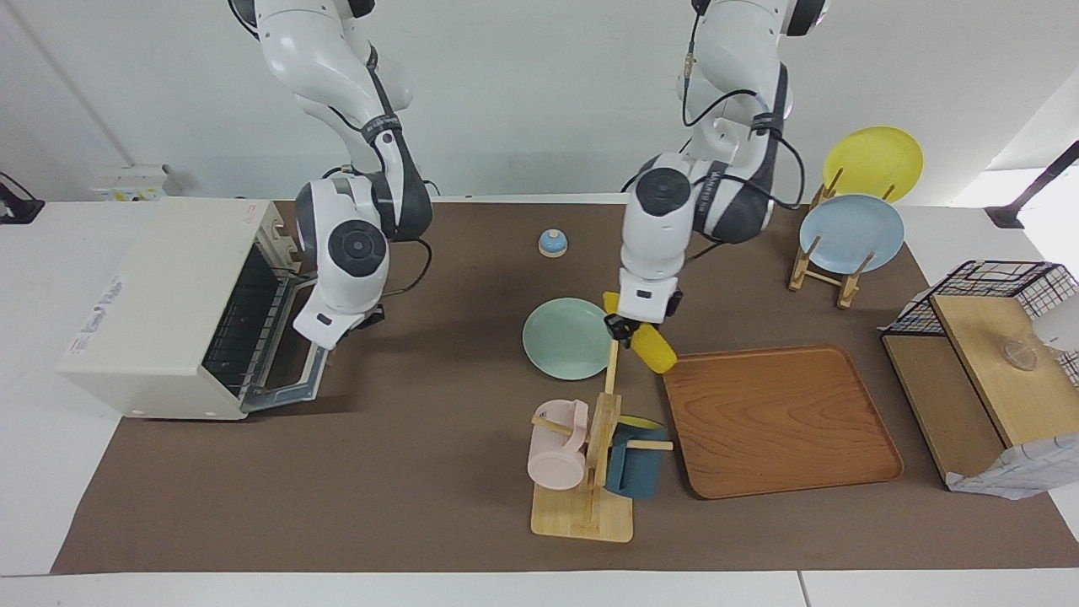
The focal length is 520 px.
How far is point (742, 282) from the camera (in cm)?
110.8
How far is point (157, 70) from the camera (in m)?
1.576
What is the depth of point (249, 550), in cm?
79.3
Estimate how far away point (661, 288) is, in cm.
71.3
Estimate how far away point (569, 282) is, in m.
1.106
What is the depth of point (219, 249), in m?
0.877
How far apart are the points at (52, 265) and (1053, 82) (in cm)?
290.4
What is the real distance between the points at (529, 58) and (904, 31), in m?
1.140
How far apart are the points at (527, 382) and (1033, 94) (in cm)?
205.3
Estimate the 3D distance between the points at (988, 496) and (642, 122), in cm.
139.8
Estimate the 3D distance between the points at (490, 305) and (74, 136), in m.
1.698
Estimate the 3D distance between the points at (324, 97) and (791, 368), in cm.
92.1
